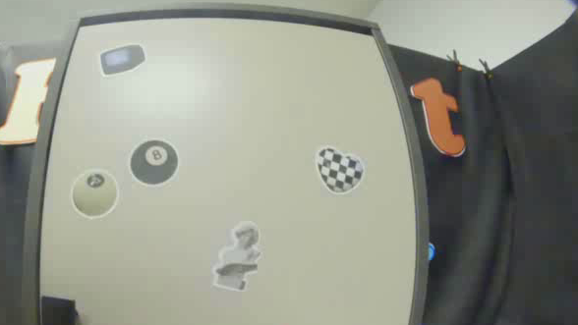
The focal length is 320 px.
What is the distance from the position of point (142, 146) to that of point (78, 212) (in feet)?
0.280

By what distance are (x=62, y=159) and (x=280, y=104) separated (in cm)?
20.9

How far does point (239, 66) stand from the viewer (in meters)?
0.313

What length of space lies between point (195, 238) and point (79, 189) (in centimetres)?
11.1

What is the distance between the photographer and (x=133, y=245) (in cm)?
22.2

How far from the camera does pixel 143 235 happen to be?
8.97 inches

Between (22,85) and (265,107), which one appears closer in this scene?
(265,107)

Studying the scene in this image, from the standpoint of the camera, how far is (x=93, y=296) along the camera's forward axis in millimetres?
196

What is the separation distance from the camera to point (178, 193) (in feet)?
0.816

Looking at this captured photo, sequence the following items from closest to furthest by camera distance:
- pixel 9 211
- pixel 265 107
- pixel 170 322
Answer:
1. pixel 170 322
2. pixel 265 107
3. pixel 9 211

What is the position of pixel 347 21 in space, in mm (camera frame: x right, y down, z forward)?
(91, -212, 383)

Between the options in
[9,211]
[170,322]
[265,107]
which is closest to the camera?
[170,322]

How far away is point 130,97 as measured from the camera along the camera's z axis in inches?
10.64

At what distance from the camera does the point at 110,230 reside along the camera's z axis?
0.726 feet

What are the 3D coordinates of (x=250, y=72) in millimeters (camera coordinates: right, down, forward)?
(-33, -105, 313)

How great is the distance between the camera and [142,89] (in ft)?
0.907

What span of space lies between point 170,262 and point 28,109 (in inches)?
28.80

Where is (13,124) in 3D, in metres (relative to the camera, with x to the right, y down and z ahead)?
(-0.674, -0.153, 0.598)

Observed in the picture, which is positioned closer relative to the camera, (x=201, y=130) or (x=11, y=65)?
(x=201, y=130)

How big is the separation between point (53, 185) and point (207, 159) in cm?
13.8

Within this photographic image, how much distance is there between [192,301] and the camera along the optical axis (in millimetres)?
219

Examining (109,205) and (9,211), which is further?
(9,211)

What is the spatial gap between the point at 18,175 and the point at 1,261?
0.864 feet
